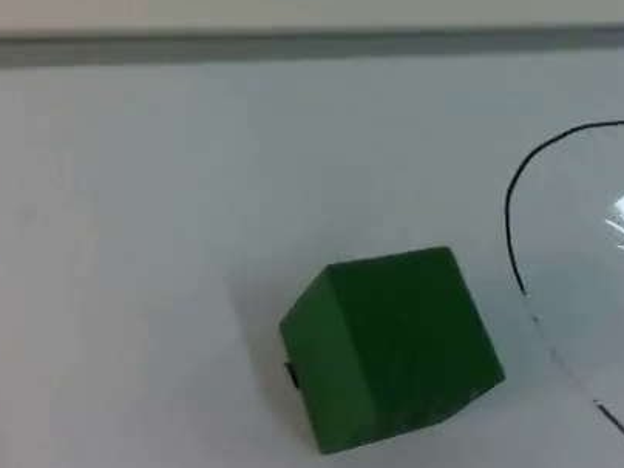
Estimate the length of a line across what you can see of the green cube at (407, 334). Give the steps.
Real size ~ 6.7 cm
Opposite edges: (294, 376), (476, 310)
Size in pixels = sqrt((476 - 294)**2 + (376 - 310)**2) = 194 px
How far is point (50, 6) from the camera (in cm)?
37.8
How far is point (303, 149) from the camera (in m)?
0.39
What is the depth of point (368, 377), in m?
0.28
